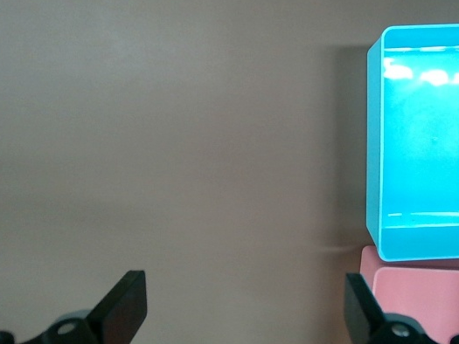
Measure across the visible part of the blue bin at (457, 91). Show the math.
True size ≈ 31.4 cm
Edges: (457, 24), (457, 257)
Size in the image = 257 - 24 = 233 px
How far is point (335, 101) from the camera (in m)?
0.54
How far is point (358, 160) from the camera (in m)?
0.55
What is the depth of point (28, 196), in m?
0.56
